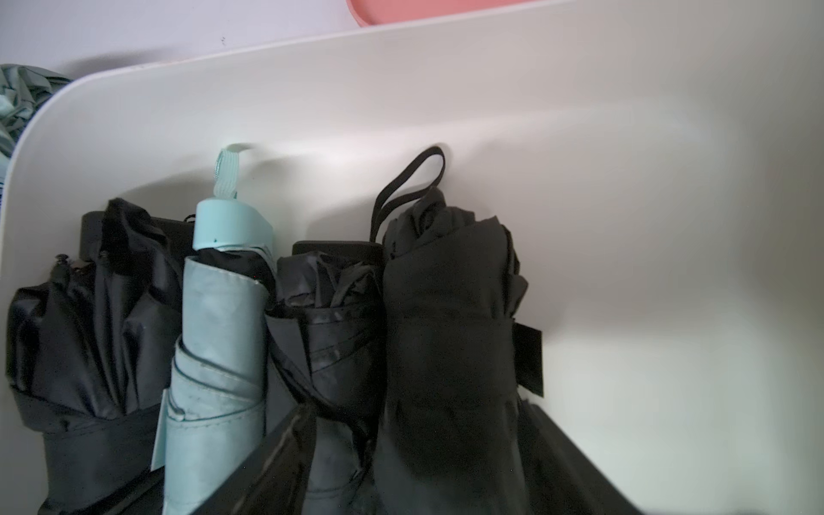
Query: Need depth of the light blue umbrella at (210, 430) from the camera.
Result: About 11.7 centimeters
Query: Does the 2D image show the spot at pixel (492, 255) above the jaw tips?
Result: Yes
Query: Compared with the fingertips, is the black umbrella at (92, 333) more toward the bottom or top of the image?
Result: Top
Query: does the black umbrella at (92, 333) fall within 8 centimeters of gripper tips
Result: No
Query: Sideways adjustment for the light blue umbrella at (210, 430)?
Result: Left: 8.3 centimeters
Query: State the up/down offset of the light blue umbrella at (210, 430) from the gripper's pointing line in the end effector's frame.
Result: Down: 2.4 centimeters
